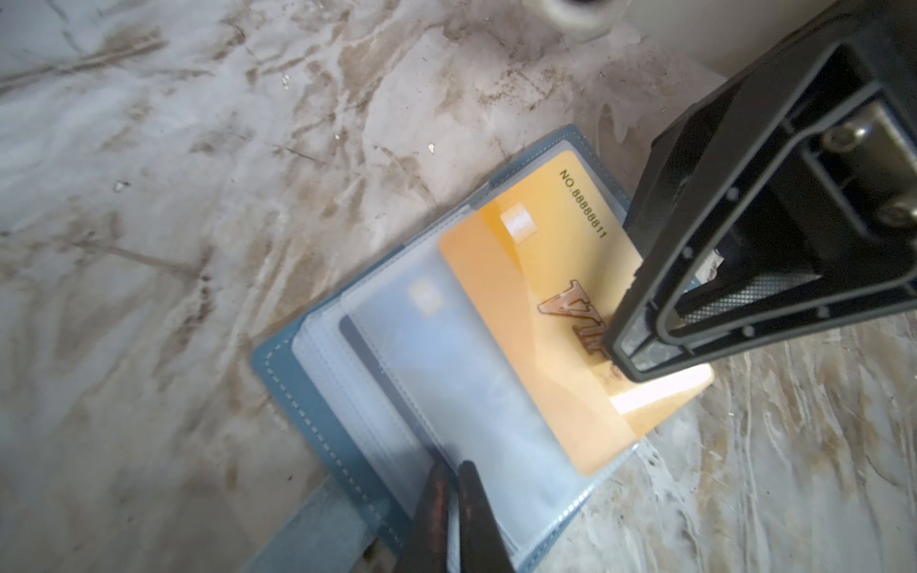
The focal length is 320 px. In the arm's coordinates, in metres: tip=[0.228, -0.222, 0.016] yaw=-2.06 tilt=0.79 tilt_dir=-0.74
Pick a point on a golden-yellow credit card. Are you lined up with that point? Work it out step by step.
Golden-yellow credit card: pixel (545, 259)
Going straight down, the gripper lands at: (441, 480)
Error right in the image ≈ 0.027 m
Error up in the image ≈ 0.063 m
Image right, in the arm's axes = (cos(yaw), sin(yaw)) = (cos(-2.06), sin(-2.06)) = (-0.470, -0.883)
Image up, in the arm's axes = (-sin(yaw), cos(yaw)) = (0.883, -0.470)
Move = error right × image right + error up × image up = 0.027 × (-0.470, -0.883) + 0.063 × (0.883, -0.470) = (0.043, -0.053) m
Goal = tip + move = (0.228, -0.222) + (0.043, -0.053) = (0.271, -0.275) m
Distance to move = √(0.043² + (-0.053)²) = 0.068 m
Lined up (within 0.02 m)? 0.068 ≥ 0.02, so no
